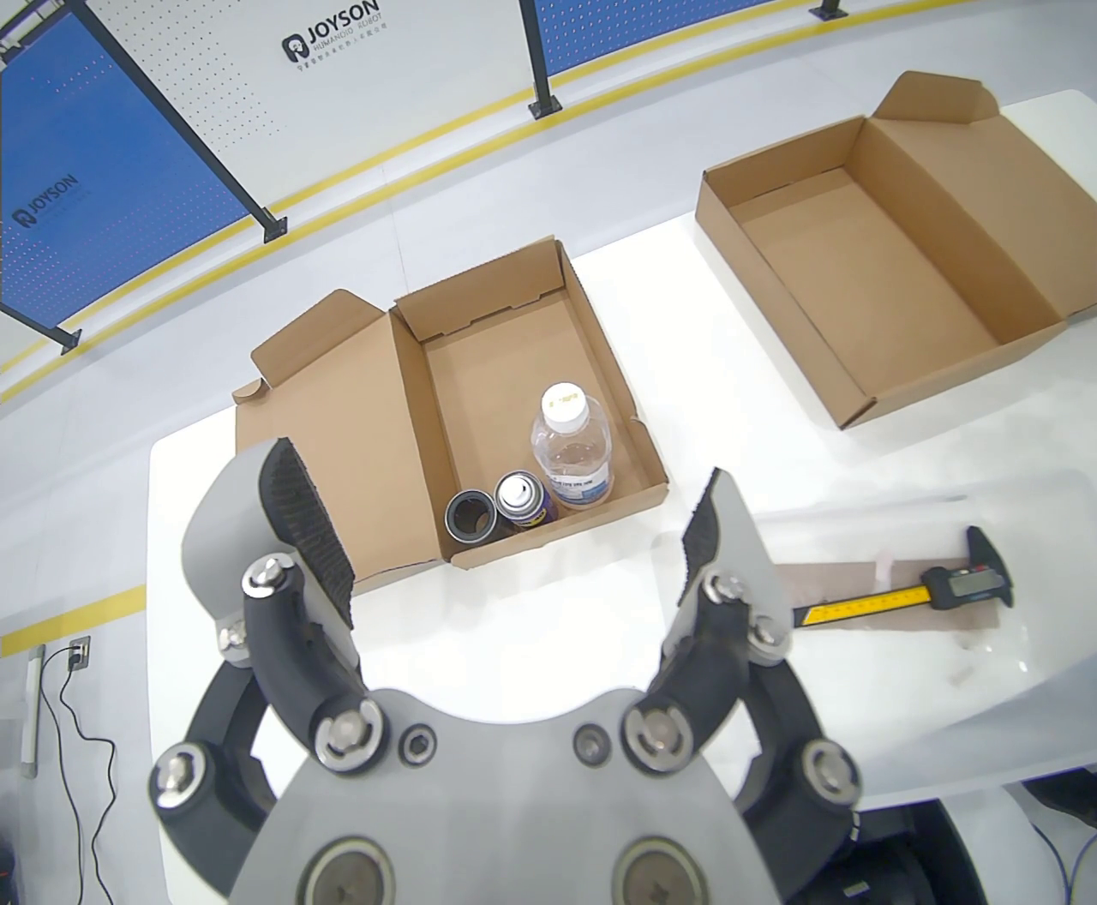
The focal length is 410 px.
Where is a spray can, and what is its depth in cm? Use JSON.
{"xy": [524, 500], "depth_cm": 34.1}
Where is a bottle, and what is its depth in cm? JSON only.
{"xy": [572, 444], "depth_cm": 29.4}
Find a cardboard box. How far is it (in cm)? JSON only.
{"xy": [912, 246], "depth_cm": 43.8}
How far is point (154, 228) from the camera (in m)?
1.926
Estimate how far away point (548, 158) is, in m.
1.791
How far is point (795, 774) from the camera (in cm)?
6.5
